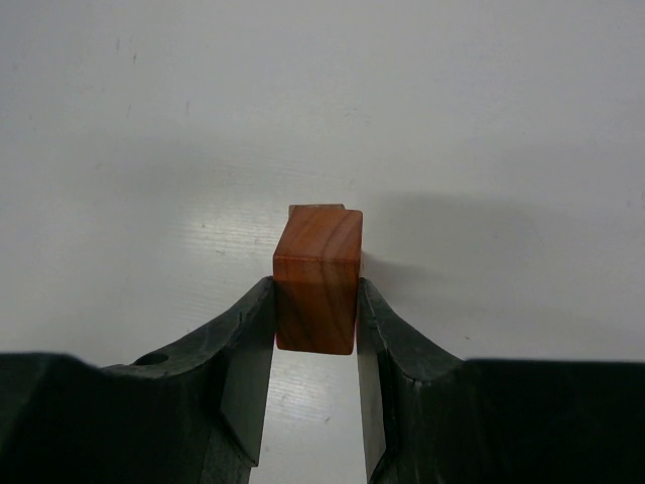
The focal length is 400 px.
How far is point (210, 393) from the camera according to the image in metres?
0.071

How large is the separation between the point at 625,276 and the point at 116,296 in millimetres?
452

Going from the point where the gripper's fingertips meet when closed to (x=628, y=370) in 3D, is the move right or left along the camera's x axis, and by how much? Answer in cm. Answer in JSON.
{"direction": "right", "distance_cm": 3.1}

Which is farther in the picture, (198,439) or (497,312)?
(497,312)

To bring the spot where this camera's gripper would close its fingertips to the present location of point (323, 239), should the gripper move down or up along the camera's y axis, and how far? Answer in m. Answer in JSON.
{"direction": "up", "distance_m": 0.019}

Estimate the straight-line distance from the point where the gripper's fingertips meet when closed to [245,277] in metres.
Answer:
0.227

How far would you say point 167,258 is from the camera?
1.234 ft

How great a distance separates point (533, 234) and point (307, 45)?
278mm

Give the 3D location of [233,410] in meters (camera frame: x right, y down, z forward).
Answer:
(-0.021, 0.037, 0.085)

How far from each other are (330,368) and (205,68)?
0.321 m

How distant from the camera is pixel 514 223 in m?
0.340

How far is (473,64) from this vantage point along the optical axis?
0.367 m

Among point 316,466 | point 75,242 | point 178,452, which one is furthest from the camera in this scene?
point 75,242

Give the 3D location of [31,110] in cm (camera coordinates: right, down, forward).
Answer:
(-32.4, -14.0, 42.4)

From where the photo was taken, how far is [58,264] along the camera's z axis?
39.0 cm

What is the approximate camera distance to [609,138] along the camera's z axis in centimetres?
34.0

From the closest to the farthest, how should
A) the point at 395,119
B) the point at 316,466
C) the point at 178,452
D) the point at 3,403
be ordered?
the point at 3,403 → the point at 178,452 → the point at 316,466 → the point at 395,119

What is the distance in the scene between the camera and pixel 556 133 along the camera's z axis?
0.347m

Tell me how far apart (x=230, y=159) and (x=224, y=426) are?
33.5 centimetres

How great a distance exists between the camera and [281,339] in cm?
14.8

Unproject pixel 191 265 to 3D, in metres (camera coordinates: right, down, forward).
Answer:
(-0.131, 0.025, 0.372)

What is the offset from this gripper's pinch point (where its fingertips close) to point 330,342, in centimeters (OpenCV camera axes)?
(0.5, 2.0, -0.2)

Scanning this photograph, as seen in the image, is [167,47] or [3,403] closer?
[3,403]

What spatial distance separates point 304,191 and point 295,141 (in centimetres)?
5.0

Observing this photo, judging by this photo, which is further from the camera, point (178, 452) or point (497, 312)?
point (497, 312)

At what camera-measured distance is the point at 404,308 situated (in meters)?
0.341

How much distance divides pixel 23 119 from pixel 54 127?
0.134ft
